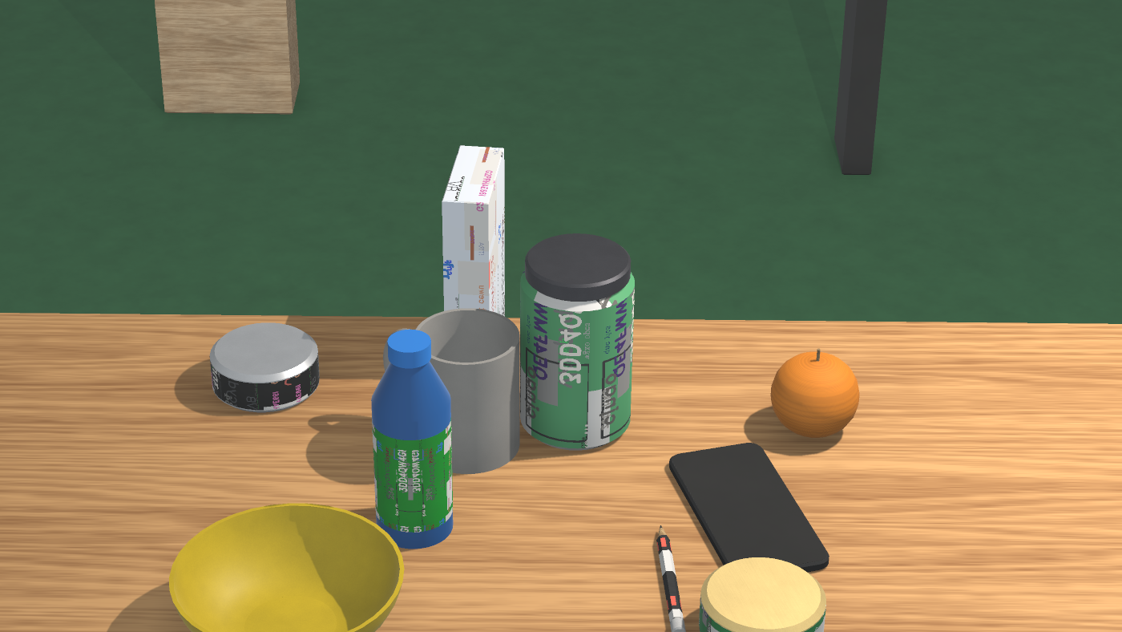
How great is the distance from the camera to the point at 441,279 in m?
3.75

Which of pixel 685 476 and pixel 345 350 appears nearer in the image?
pixel 685 476

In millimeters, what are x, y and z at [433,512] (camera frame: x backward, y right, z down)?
(-1593, -91, 140)

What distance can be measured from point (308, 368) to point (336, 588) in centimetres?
24.9

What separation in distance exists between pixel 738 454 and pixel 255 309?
6.803ft

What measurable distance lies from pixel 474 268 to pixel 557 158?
7.890 ft

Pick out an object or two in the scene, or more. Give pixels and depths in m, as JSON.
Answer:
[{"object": "jar", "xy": [576, 341], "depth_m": 1.651}, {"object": "mug", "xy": [478, 384], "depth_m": 1.642}]

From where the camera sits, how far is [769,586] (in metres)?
1.52

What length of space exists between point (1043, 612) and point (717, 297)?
217.5 cm

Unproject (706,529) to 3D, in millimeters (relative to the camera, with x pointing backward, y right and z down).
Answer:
(-1617, 105, 155)

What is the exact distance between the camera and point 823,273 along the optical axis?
3784mm

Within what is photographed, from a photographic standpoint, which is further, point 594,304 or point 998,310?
point 998,310

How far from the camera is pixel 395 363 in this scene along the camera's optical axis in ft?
5.05

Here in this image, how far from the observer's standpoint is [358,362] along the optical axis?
1812 mm

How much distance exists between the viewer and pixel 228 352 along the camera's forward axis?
69.22 inches

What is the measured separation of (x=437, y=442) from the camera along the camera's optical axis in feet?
5.13

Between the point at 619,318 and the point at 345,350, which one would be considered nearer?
the point at 619,318

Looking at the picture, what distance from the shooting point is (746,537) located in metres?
1.61
